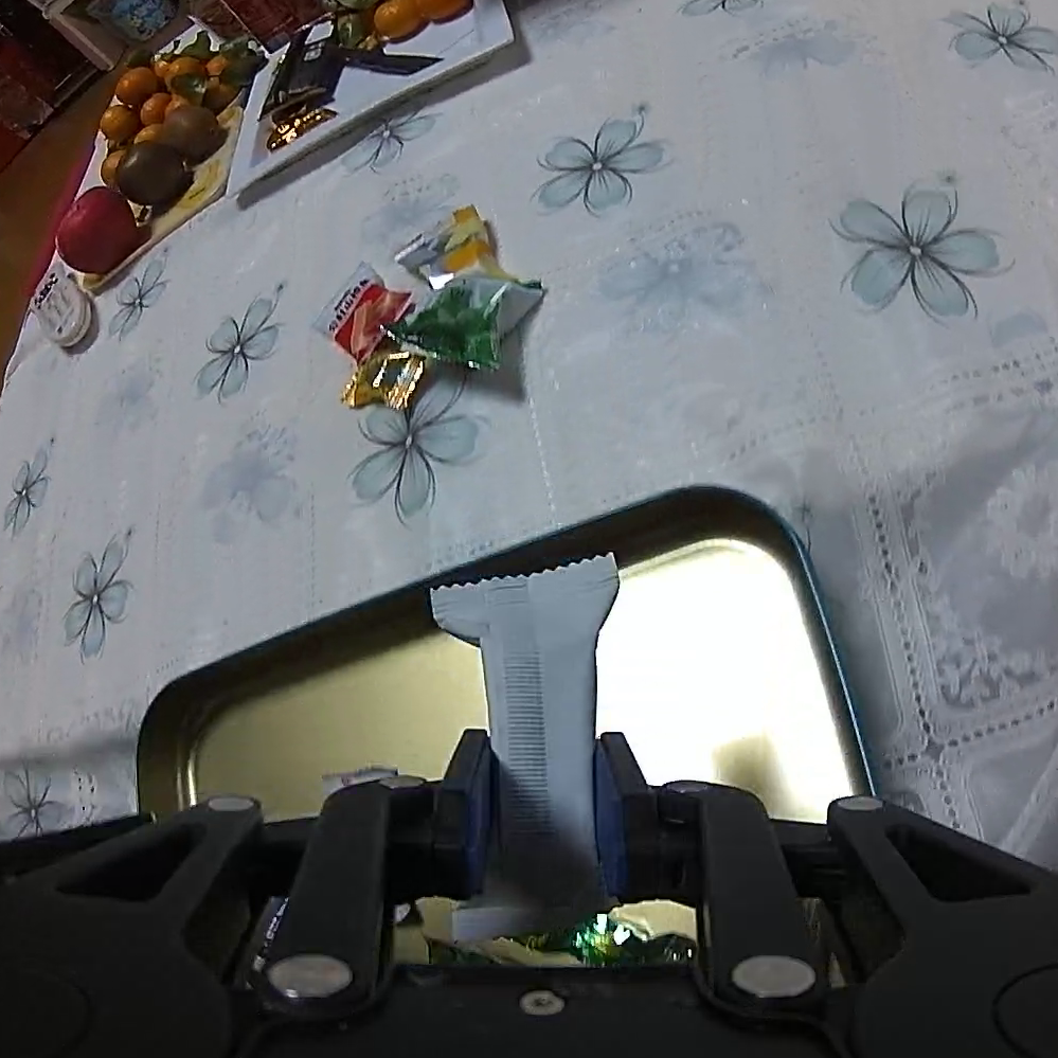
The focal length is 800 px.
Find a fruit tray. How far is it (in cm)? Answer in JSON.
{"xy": [158, 139], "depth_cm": 58.3}
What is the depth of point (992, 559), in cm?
25.3
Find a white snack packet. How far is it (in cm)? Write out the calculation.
Pixel: (541, 678)
Edges: (524, 575), (547, 928)
Size in the image = √((547 − 524)² + (928 − 575)²) = 354 px
Physical size ≈ 6.4 cm
Distance = focal length × physical size / size in the image = 800 × 6.4 / 354 = 14.5 cm
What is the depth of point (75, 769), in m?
0.440
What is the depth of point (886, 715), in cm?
26.3
